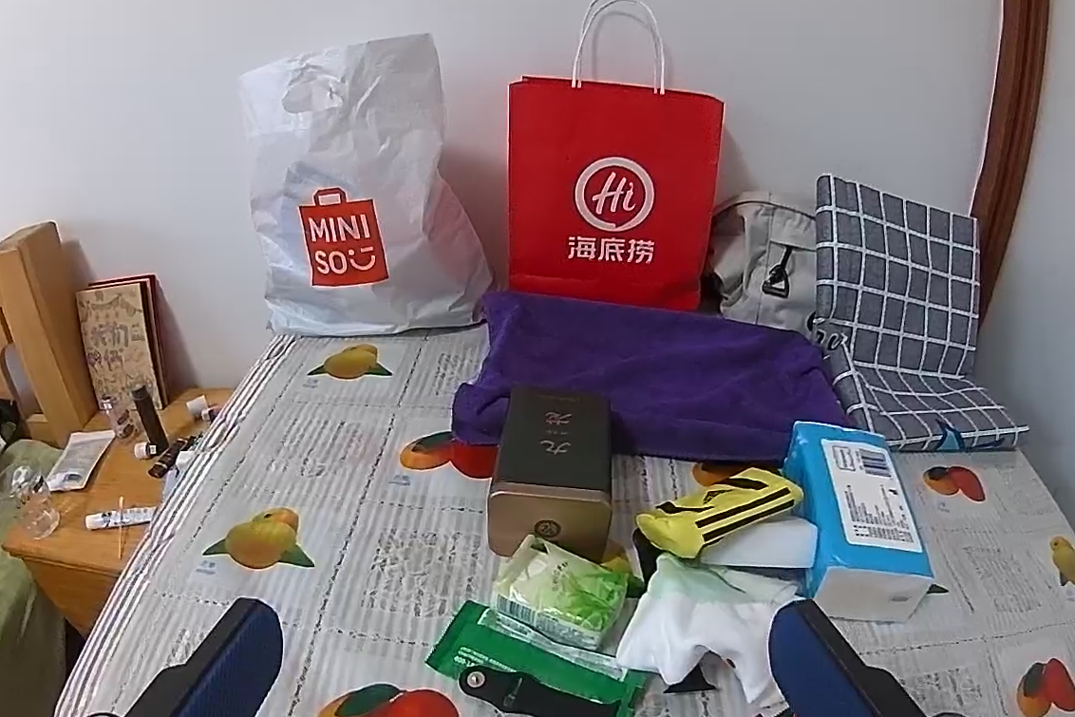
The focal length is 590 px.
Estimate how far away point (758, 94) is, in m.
0.61
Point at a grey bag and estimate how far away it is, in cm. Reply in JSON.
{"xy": [765, 254], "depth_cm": 63.2}
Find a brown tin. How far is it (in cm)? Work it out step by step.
Position in the image: (552, 481)
Edge pixels: (495, 470), (612, 480)
Size in the image = √((612 - 495)² + (480 - 470)²) = 117 px
Physical size ≈ 7.7 cm
Distance = focal length × physical size / size in the image = 590 × 7.7 / 117 = 38.8 cm
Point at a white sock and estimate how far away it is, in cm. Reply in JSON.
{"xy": [713, 624], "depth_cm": 29.4}
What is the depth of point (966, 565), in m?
0.39
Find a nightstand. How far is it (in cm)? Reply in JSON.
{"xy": [91, 500], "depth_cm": 63.6}
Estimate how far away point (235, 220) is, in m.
0.71
